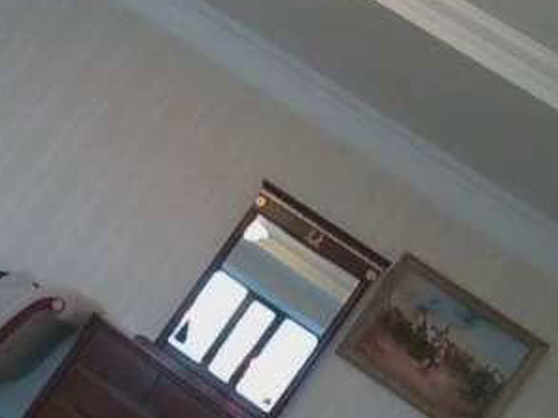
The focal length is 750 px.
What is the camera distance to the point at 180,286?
3695 millimetres

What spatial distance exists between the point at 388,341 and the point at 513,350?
1.927 feet

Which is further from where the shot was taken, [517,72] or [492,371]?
[492,371]

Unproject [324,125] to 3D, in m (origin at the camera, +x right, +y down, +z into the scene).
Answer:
(0.218, -0.411, 3.912)

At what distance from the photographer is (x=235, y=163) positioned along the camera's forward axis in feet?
12.641

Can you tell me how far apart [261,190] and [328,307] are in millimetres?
663

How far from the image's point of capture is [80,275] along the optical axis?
368.2 centimetres

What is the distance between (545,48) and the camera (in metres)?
2.870

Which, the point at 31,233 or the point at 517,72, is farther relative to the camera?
the point at 31,233

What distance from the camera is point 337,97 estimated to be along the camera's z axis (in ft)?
12.671

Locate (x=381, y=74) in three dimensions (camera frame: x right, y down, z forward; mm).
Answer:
(440, -586, 3491)

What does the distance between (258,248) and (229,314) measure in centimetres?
35.8

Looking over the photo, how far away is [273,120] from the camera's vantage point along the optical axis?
12.842 feet

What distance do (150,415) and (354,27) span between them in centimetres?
184.1

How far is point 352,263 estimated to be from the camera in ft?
12.233

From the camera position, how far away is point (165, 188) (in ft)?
12.496

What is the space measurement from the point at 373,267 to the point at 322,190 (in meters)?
0.466

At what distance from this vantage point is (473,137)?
350.2 cm

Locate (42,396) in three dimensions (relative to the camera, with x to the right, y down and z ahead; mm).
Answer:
(-1024, 813, 3085)

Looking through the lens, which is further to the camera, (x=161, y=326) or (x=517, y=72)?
(x=161, y=326)

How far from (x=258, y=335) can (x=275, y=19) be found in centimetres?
149.9
